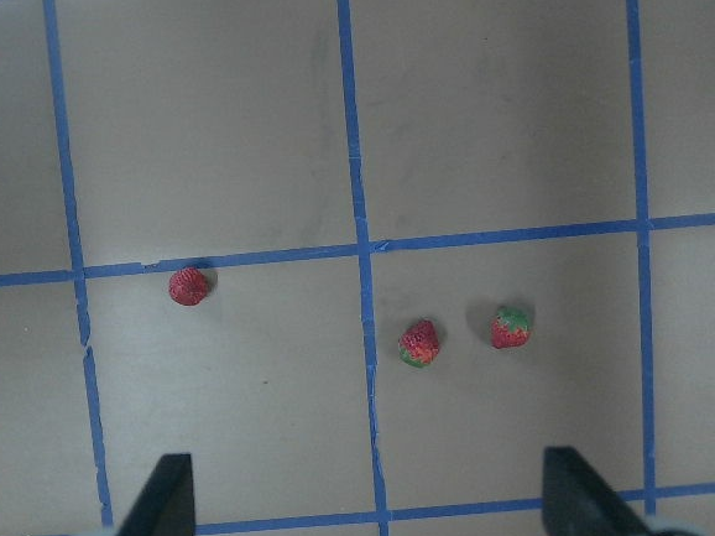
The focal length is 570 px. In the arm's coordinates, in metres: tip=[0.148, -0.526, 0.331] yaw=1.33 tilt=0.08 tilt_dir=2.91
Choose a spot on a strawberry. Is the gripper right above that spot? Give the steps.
Strawberry: pixel (419, 344)
Where the gripper would land: (340, 316)
Gap right in the picture ≈ 0.064 m
Gap up in the picture ≈ -0.021 m
Picture right, in the arm's axes = (cos(yaw), sin(yaw)) = (cos(1.33), sin(1.33)) = (0.238, 0.971)
Picture up, in the arm's axes = (-sin(yaw), cos(yaw)) = (-0.971, 0.238)
Move = gap right × picture right + gap up × picture up = 0.064 × (0.238, 0.971) + (-0.021) × (-0.971, 0.238) = (0.036, 0.057) m
New position = tip + move = (0.148, -0.526) + (0.036, 0.057) = (0.184, -0.469) m
Distance to move = √(0.036² + 0.057²) = 0.067 m
Lined up (within 0.02 m)? 0.067 ≥ 0.02, so no
